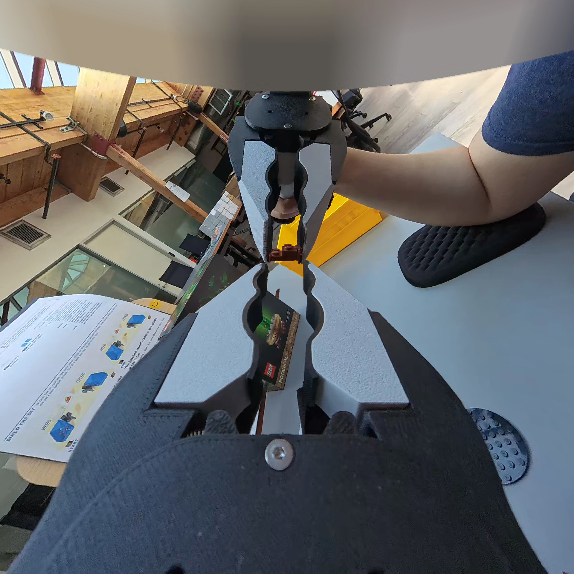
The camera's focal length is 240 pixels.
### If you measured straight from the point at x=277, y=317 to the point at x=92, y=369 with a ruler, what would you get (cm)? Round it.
roughly 36 centimetres

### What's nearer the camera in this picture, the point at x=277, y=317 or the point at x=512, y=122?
the point at x=512, y=122

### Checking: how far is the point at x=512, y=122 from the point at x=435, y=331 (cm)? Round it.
roughly 24 centimetres

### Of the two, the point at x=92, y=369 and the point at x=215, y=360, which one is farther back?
the point at x=92, y=369

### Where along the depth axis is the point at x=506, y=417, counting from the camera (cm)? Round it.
roughly 24 centimetres

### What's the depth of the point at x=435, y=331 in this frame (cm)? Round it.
roughly 33 centimetres

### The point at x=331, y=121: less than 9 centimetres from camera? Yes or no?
no

